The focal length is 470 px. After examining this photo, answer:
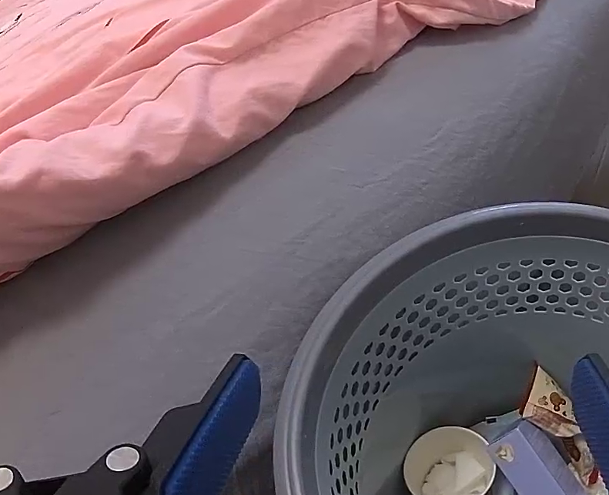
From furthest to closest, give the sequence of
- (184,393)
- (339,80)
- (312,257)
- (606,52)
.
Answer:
(606,52) → (339,80) → (312,257) → (184,393)

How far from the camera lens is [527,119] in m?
0.363

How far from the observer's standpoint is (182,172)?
0.280 meters

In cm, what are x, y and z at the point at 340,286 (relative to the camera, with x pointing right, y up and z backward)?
(1.9, -2.0, -24.7)

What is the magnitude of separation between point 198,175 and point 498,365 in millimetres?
259

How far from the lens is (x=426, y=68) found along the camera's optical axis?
360 millimetres

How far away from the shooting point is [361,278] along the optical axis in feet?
0.797

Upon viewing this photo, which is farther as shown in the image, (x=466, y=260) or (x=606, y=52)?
(x=606, y=52)

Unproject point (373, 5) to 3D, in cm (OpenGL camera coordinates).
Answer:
(4.7, 19.6, -34.5)

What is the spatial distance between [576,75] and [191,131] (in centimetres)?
41.5

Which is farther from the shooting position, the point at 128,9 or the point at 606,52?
the point at 606,52

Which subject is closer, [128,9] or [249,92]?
[249,92]

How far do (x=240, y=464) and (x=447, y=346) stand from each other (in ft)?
0.556

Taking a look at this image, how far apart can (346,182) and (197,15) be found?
0.612ft

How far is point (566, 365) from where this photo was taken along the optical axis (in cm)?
31.5

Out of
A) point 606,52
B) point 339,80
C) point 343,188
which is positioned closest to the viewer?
point 343,188

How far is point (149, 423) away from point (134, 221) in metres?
0.131

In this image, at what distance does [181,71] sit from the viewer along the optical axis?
11.93 inches

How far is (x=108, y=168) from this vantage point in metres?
0.245

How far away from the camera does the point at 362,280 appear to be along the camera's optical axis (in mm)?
242

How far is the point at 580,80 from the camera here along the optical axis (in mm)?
450

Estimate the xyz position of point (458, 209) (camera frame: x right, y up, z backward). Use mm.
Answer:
(103, 26, -307)

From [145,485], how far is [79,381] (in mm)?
177
